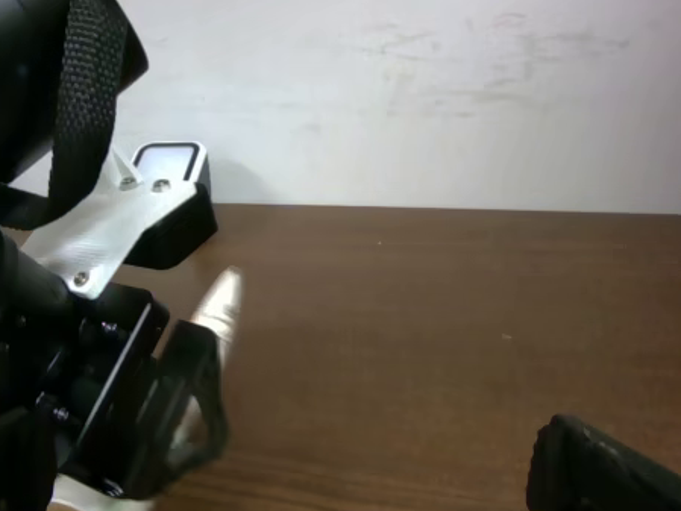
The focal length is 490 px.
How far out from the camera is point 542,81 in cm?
54.9

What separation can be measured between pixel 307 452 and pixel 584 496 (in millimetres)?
237

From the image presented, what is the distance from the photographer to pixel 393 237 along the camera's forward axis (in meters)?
0.560

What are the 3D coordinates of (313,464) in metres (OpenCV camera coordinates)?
(-0.017, 0.125, 0.292)

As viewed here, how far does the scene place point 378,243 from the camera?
54.5 cm

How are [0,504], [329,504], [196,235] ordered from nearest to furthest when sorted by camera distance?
1. [0,504]
2. [196,235]
3. [329,504]

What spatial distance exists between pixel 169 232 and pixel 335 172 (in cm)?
42.7

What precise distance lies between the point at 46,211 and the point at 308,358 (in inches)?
10.58

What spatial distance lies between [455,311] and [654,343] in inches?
5.74

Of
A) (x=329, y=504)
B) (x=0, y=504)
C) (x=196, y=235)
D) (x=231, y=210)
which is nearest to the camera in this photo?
(x=0, y=504)

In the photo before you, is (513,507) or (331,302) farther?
(331,302)

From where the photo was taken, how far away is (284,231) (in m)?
0.572

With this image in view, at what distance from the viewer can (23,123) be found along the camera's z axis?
11.3 centimetres

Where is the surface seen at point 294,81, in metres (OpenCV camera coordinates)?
(-0.054, -0.201, 0.566)

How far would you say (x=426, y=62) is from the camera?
0.548 meters

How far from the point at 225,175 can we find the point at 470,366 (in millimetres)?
400

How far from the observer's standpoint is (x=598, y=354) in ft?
1.275

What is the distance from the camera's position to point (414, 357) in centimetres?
38.1

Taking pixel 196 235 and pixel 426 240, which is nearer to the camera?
pixel 196 235

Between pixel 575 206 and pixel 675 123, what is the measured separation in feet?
0.410

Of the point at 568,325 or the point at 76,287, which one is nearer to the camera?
the point at 76,287

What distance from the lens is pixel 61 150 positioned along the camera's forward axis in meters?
0.119

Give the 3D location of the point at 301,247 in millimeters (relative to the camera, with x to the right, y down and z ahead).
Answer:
(-44, -8, 537)
